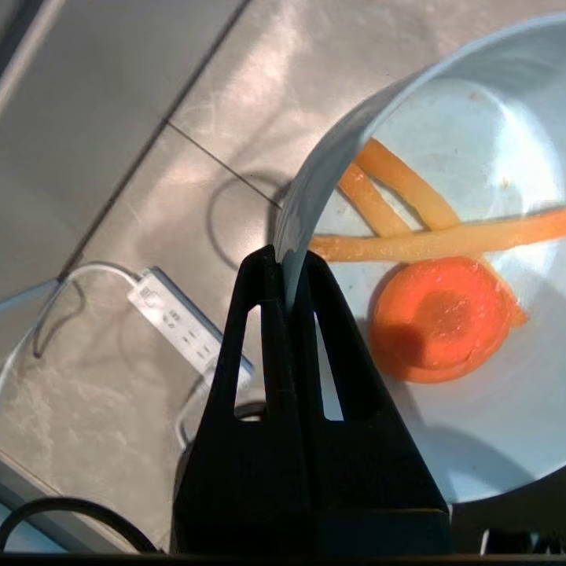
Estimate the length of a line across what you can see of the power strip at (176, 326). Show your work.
True span ≈ 6.3 cm
Edge pixels: (165, 337), (197, 308)
Apparent span = √((197 − 165)² + (337 − 308)²) = 43 px
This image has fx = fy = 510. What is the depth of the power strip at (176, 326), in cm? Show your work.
Distance from the camera = focal length × true span / apparent span = 510 × 6.3 / 43 = 74.7 cm
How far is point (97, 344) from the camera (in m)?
0.80
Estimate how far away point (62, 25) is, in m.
0.31
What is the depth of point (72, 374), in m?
0.82
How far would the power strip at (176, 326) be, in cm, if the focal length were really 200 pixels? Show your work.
Distance from the camera = focal length × true span / apparent span = 200 × 6.3 / 43 = 29.3 cm
